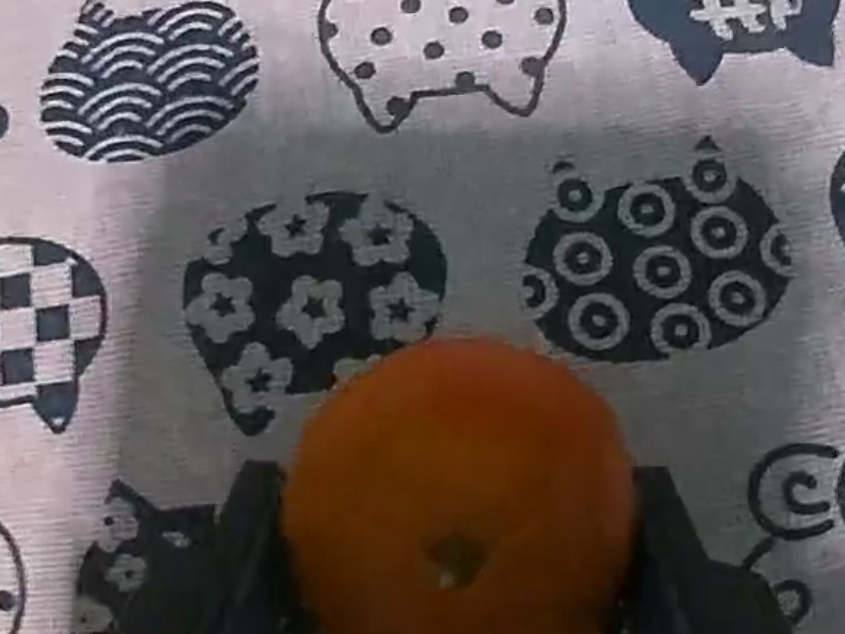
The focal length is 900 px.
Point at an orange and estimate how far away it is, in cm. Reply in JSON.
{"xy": [458, 491], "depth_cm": 9.4}
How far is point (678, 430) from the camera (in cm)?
12.9
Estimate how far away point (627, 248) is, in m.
0.14
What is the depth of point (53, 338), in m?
0.14
